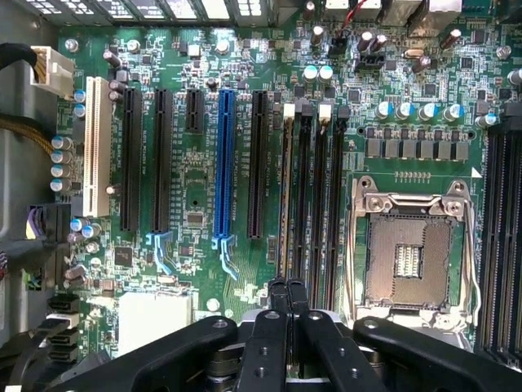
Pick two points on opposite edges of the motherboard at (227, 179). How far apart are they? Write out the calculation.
Actual size: about 27.0 cm
Edge pixels: (52, 183), (484, 174)
Apparent size = sqrt((484 - 52)^2 + (183 - 174)^2) = 432 px
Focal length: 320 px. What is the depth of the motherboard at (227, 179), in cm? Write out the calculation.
Distance from the camera = focal length * actual size / apparent size = 320 * 27.0 / 432 = 20.0 cm
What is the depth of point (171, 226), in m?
0.208
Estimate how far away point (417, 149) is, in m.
0.193
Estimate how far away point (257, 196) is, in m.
0.199
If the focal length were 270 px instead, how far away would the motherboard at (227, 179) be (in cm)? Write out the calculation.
Distance from the camera = focal length * actual size / apparent size = 270 * 27.0 / 432 = 16.9 cm
